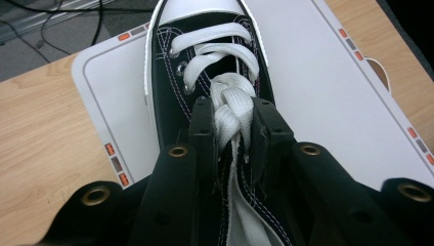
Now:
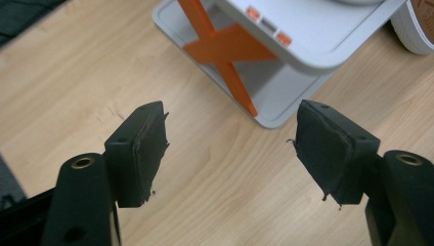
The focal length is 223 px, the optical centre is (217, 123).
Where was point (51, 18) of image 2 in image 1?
[31, 77]
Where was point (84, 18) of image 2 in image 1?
[64, 88]
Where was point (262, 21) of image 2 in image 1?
out of view
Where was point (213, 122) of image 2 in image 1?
hidden
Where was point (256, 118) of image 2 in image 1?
out of view
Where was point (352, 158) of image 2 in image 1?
on the gripper
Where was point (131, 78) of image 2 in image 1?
[92, 168]
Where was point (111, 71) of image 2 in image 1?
[74, 154]
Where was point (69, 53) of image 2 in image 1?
[38, 121]
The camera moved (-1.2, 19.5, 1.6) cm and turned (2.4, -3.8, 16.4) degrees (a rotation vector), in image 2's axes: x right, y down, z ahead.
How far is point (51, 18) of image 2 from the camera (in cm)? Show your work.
Match in image 1: (31, 77)
Lens distortion: small
With the camera's turn undone = (31, 77) rotated by (-2.4, 3.8, -16.4) degrees = (51, 138)
Shift in y = 138 - 18 = 120 px
Pixels from centre = 138 - 123 = 15 px
Depth = (focal length · move down - pixels from centre · move ahead) / shift = (223 · 19.5 - 15 · 1.6) / 120 = (4348.5 - 24) / 120 = 4324.5 / 120 = 36.0 cm
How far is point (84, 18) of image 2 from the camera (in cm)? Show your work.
Match in image 1: (64, 88)
Lens distortion: small
With the camera's turn undone = (64, 88) rotated by (-2.4, 3.8, -16.4) degrees = (83, 139)
Shift in y = 139 - 18 = 121 px
Pixels from centre = 139 - 123 = 16 px
Depth = (focal length · move down - pixels from centre · move ahead) / shift = (223 · 19.5 - 16 · 1.6) / 121 = (4348.5 - 25.6) / 121 = 4322.9 / 121 = 35.7 cm
